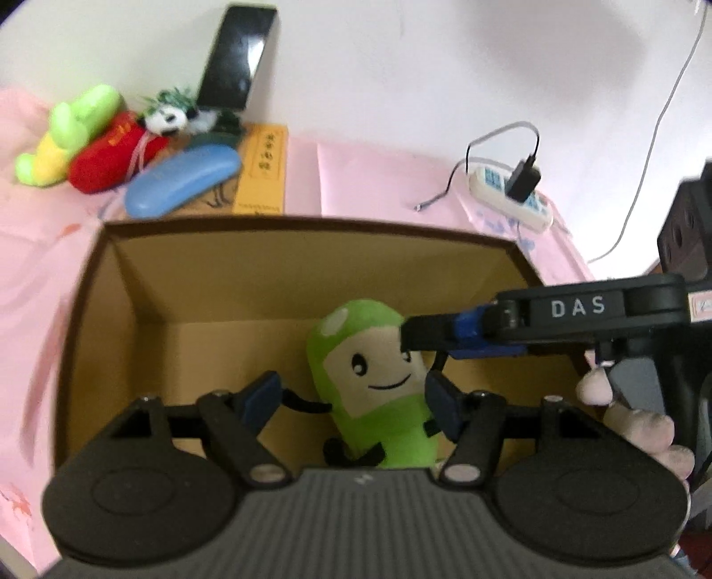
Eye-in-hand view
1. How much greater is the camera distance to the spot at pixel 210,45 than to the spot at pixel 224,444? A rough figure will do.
24 cm
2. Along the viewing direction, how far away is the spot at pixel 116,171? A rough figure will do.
28 cm
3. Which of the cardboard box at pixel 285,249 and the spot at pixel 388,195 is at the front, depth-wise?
the cardboard box at pixel 285,249
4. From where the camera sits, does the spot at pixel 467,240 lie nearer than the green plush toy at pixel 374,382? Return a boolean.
false
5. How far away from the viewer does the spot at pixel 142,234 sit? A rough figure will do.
15 cm
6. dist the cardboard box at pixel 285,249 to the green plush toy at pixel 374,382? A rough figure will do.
9 cm
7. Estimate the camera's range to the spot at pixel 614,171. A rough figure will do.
61 cm
